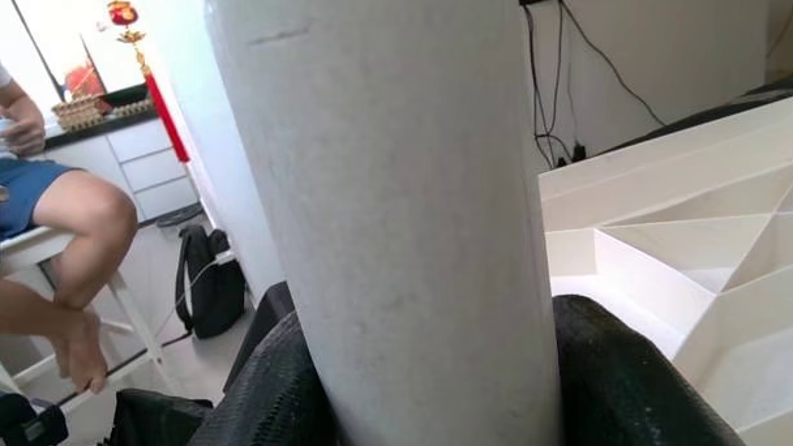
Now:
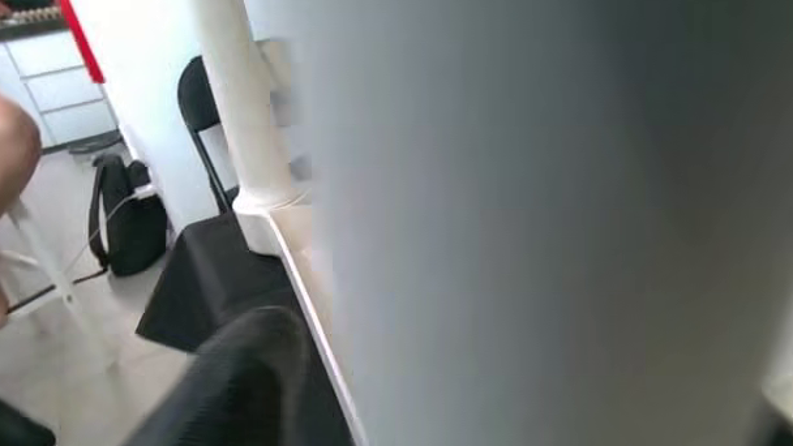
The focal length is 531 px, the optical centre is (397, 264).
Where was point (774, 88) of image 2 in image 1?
out of view
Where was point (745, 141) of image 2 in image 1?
out of view
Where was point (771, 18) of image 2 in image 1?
out of view
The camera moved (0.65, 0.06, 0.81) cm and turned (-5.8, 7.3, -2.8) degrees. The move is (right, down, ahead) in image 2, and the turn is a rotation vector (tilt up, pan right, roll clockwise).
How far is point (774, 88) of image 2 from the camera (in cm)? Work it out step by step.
Match in image 1: out of view, so can't triangulate
Depth ~ 8.4 cm
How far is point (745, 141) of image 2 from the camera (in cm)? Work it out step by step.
Match in image 1: out of view, so can't triangulate
Depth ~ 8.6 cm
